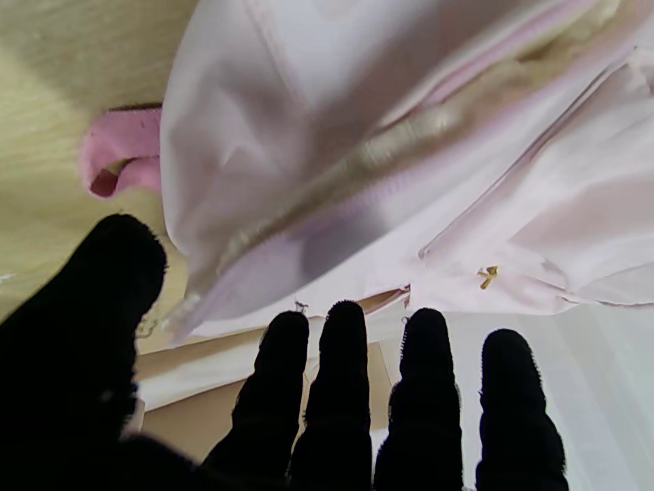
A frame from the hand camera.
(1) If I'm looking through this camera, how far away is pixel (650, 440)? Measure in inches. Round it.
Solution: Approximately 17 inches.
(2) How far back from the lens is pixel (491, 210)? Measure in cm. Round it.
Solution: I'd estimate 26 centimetres.
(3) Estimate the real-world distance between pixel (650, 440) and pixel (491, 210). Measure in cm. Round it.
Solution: 41 centimetres
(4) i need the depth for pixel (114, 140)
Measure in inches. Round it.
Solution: Somewhere near 7 inches.
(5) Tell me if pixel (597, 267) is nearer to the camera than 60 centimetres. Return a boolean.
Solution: true
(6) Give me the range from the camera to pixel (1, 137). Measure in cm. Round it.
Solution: Approximately 17 centimetres.
